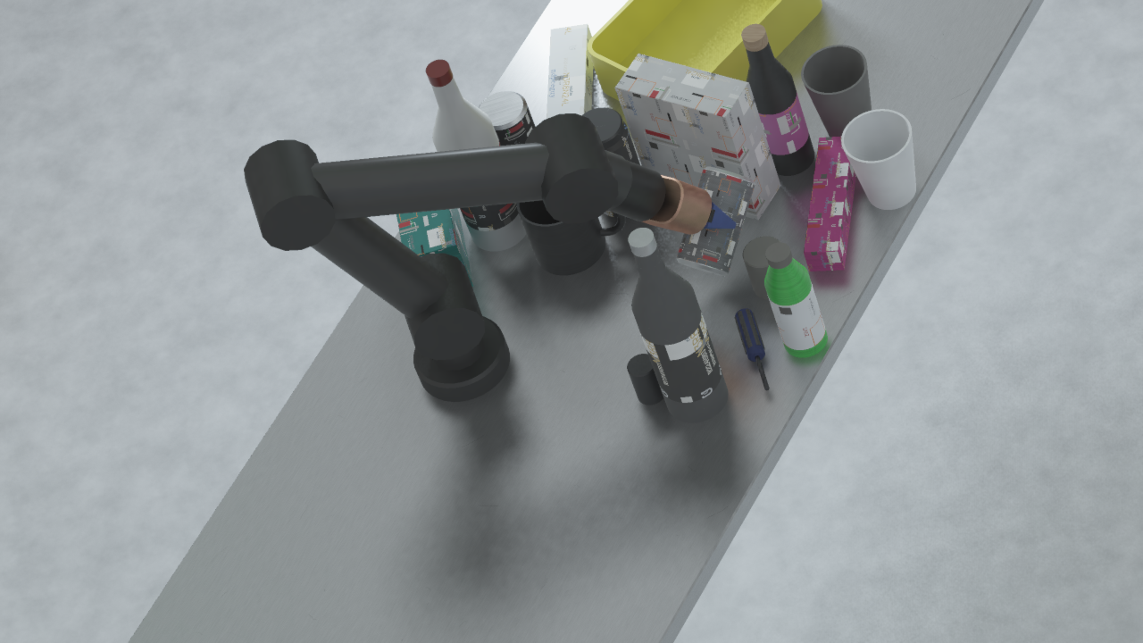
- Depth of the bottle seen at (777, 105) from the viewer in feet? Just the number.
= 16.4
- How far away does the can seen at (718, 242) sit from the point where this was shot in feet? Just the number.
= 16.2
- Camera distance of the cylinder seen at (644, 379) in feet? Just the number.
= 16.0
